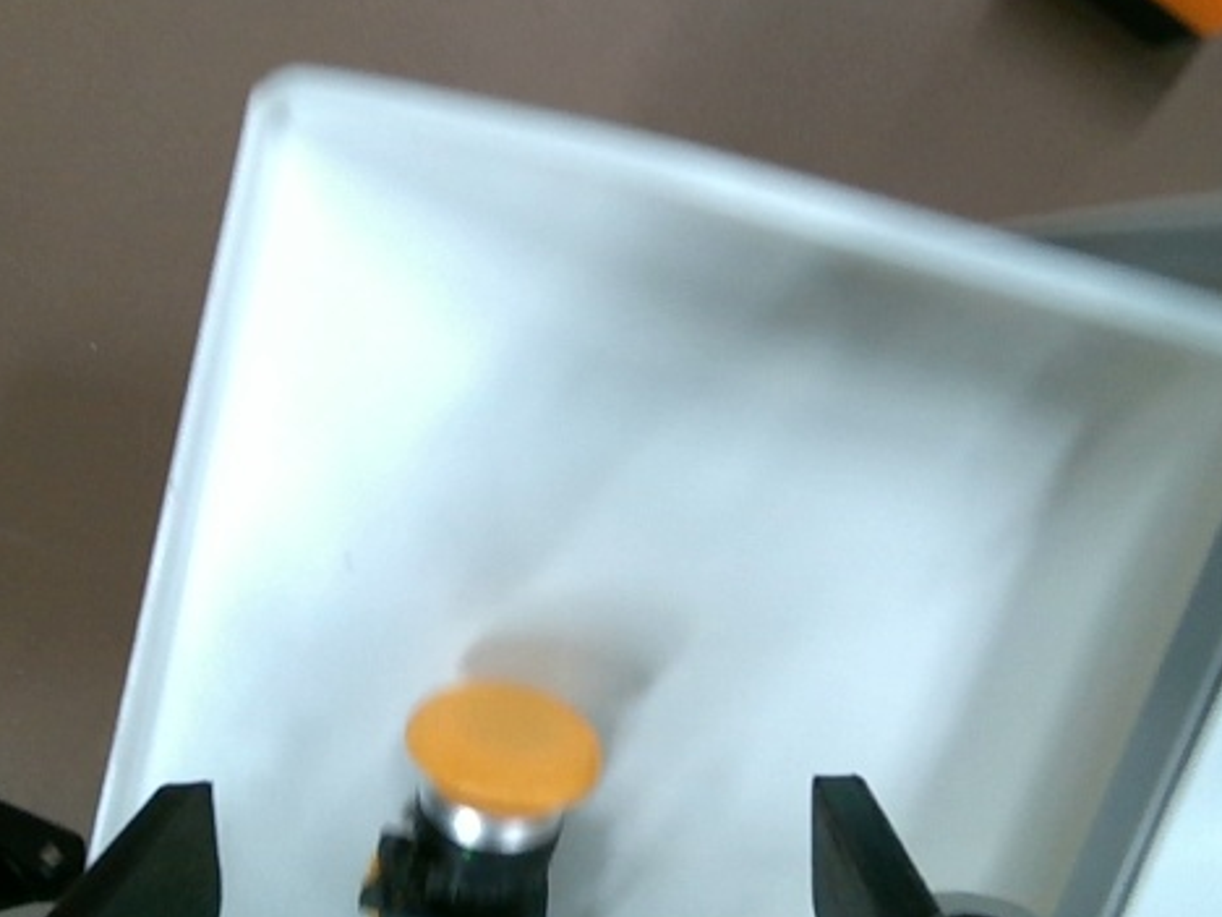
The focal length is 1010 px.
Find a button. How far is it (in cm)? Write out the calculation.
Location: (492, 777)
Edge pixels: (407, 721), (598, 775)
Size in the image = √((598 - 407)² + (775 - 721)²) = 198 px
Physical size ≈ 4.2 cm
Distance from the camera = focal length · physical size / size in the image = 1010 · 4.2 / 198 = 21.4 cm
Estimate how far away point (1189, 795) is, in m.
0.170
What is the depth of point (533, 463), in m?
0.214
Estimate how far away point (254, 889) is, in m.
0.241
